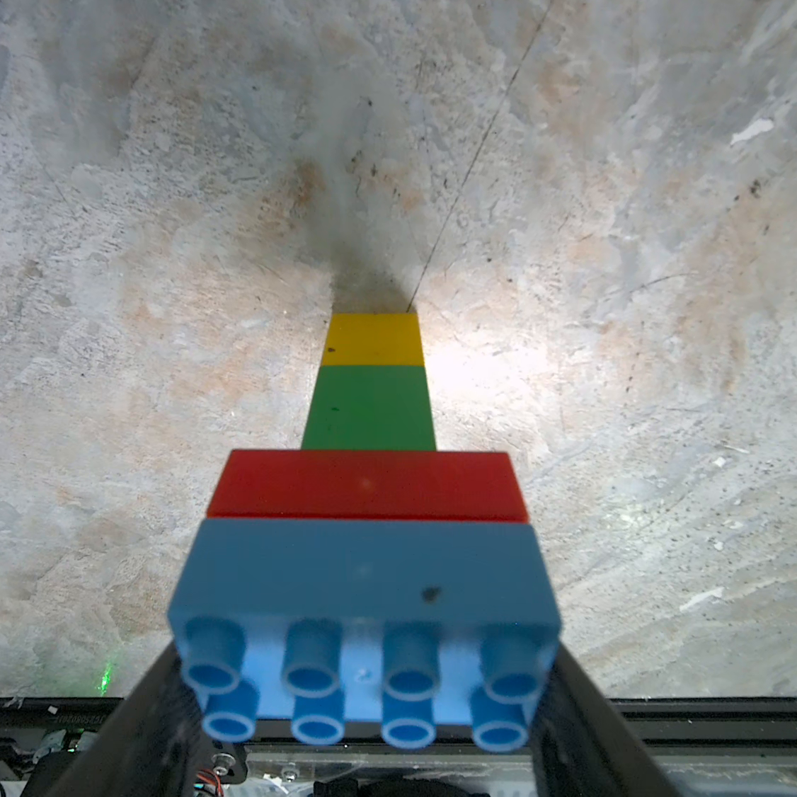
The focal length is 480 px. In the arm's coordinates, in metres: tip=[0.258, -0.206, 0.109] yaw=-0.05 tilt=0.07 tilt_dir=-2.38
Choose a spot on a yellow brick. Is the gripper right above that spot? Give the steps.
Yellow brick: at (367, 338)
Spot straight below the gripper: (365, 651)
Error right in the image ≈ -0.003 m
Error up in the image ≈ 0.024 m
Image right, in the arm's axes = (cos(yaw), sin(yaw)) = (cos(-0.05), sin(-0.05)) = (0.999, -0.050)
Image up, in the arm's axes = (-sin(yaw), cos(yaw)) = (0.050, 0.999)
Move = error right · image right + error up · image up = -0.003 · (0.999, -0.050) + 0.024 · (0.050, 0.999) = (-0.002, 0.024) m
Target = tip + move = (0.258, -0.206) + (-0.002, 0.024) = (0.256, -0.182) m
Length of the move = √((-0.002)² + 0.024²) = 0.024 m
Lined up (within 0.02 m)? 0.024 ≥ 0.02, so no
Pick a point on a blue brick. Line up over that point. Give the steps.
Blue brick: at (305, 604)
Spot straight below the gripper: (365, 651)
Error right in the image ≈ -0.009 m
Error up in the image ≈ 0.025 m
Image right, in the arm's axes = (cos(yaw), sin(yaw)) = (cos(-0.05), sin(-0.05)) = (0.999, -0.050)
Image up, in the arm's axes = (-sin(yaw), cos(yaw)) = (0.050, 0.999)
Move = error right · image right + error up · image up = -0.009 · (0.999, -0.050) + 0.025 · (0.050, 0.999) = (-0.008, 0.025) m
Target = tip + move = (0.258, -0.206) + (-0.008, 0.025) = (0.250, -0.181) m
Length of the move = √((-0.008)² + 0.025²) = 0.026 m
Lined up to begin with (within 0.02 m)? 0.026 ≥ 0.02, so no
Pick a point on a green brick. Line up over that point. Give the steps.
Green brick: at (371, 403)
Spot straight below the gripper: (365, 651)
Error right in the image ≈ -0.001 m
Error up in the image ≈ 0.022 m
Image right, in the arm's axes = (cos(yaw), sin(yaw)) = (cos(-0.05), sin(-0.05)) = (0.999, -0.050)
Image up, in the arm's axes = (-sin(yaw), cos(yaw)) = (0.050, 0.999)
Move = error right · image right + error up · image up = -0.001 · (0.999, -0.050) + 0.022 · (0.050, 0.999) = (0.000, 0.022) m
Target = tip + move = (0.258, -0.206) + (0.000, 0.022) = (0.258, -0.184) m
Length of the move = √(0.000² + 0.022²) = 0.022 m
Lined up to begin with (within 0.02 m)? 0.022 ≥ 0.02, so no
